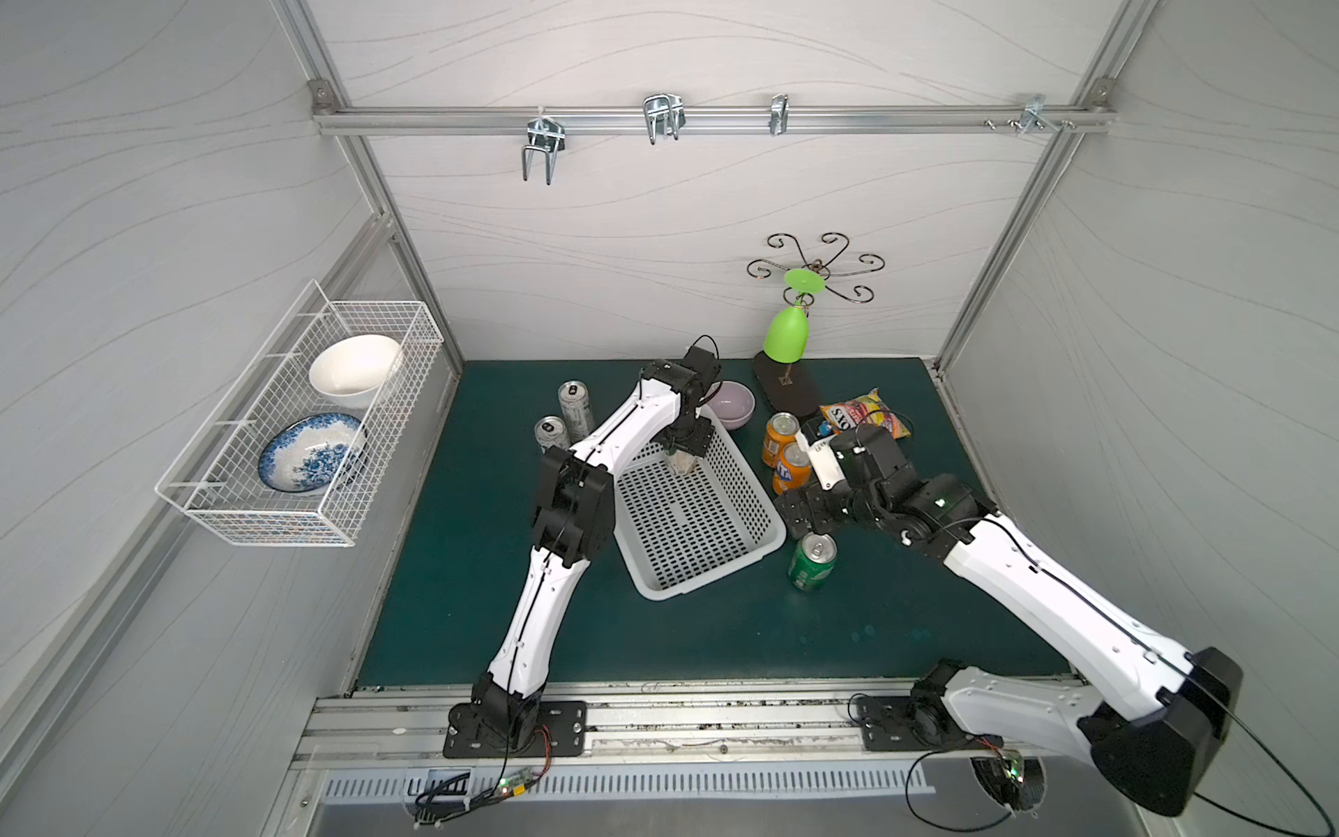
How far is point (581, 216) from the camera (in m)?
0.98
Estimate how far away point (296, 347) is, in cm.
70.4
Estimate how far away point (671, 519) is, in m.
0.97
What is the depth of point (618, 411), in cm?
68.0
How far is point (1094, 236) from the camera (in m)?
0.84
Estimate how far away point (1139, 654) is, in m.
0.42
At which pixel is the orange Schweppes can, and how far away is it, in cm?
(791, 473), 93.8 cm
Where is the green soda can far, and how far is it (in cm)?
(813, 559), 81.2 cm
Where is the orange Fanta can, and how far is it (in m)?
(782, 427), 0.990 m
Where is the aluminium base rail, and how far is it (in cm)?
(743, 722), 76.8 cm
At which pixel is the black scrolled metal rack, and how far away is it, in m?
(811, 277), 0.949 m
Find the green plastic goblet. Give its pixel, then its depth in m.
(784, 342), 1.006 m
